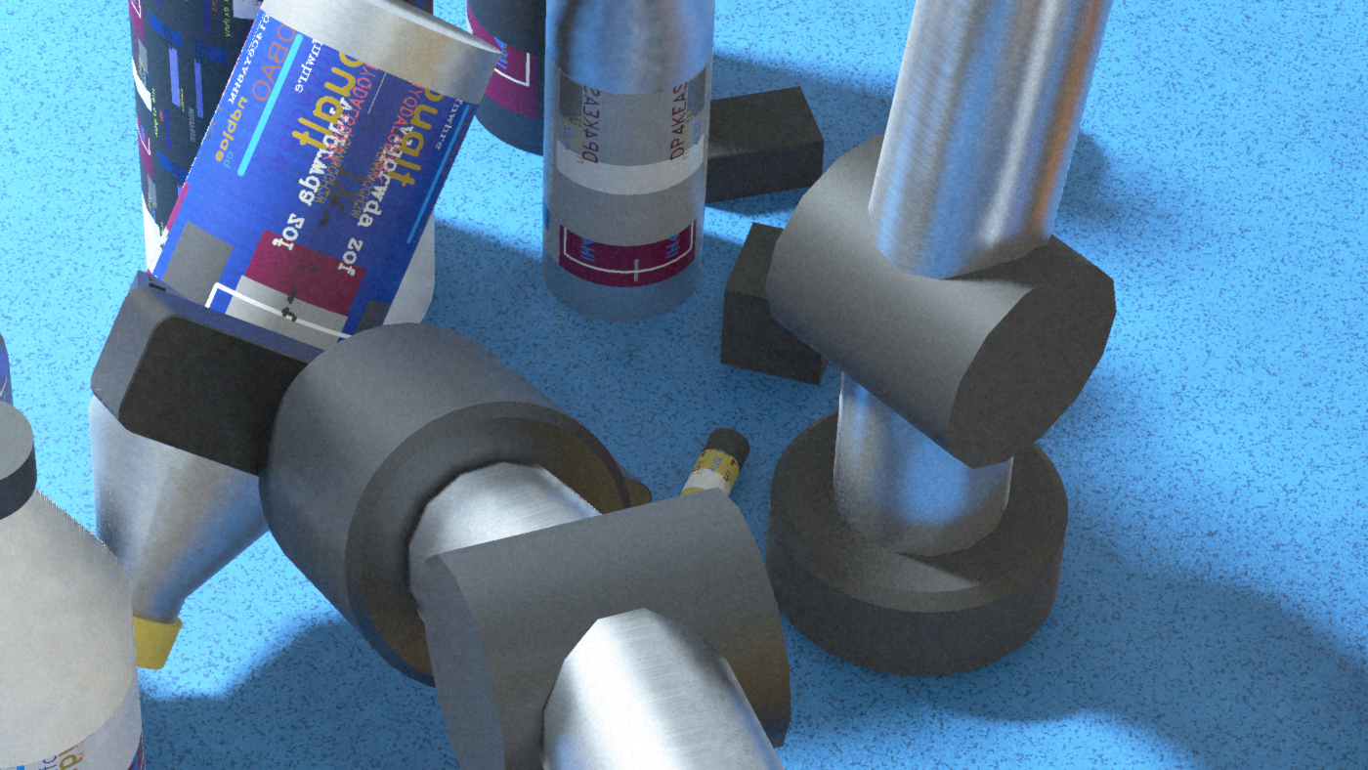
Seen from the camera, the block at pixel [762, 145] lies at a depth of 1379 millimetres.
The picture puts point [765, 129] at a depth of 1384 millimetres.
The distance between the lens and the bottle at pixel [286, 250] is 1167 millimetres.
Point [948, 102] has a depth from the camera of 1135 millimetres.
From the camera's viewpoint, the closer of point [106, 651] and point [1150, 599] is point [106, 651].
In this image, the depth of point [968, 321] is roughly 1157 millimetres.
From the lens, point [986, 295] is about 1159 millimetres away.
